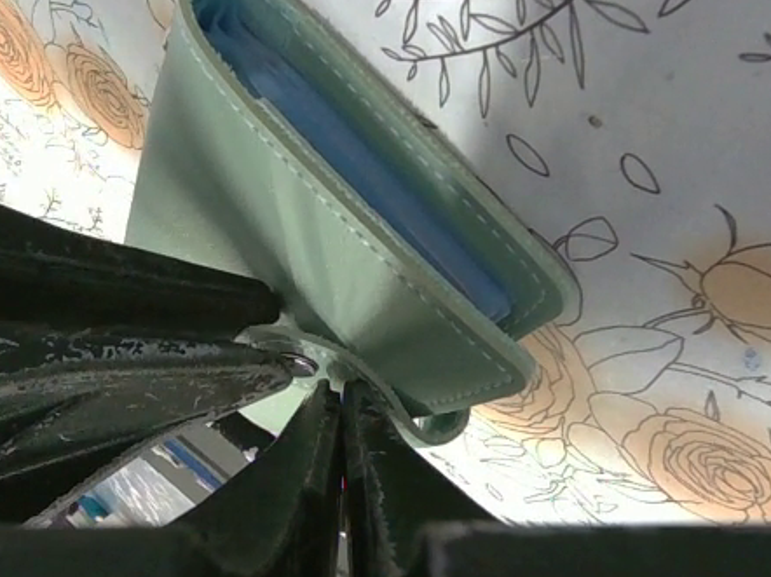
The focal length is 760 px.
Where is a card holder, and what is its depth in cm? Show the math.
Location: (306, 192)
Endpoints: (158, 84), (550, 318)
Apparent span = sqrt((550 - 158)**2 + (318 - 84)**2) = 457 px
Real span ~ 7.6 cm
Depth = focal length * real span / apparent span = 760 * 7.6 / 457 = 12.6 cm
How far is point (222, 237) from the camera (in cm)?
14.4
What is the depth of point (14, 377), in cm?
11.0
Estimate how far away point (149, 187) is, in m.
0.154
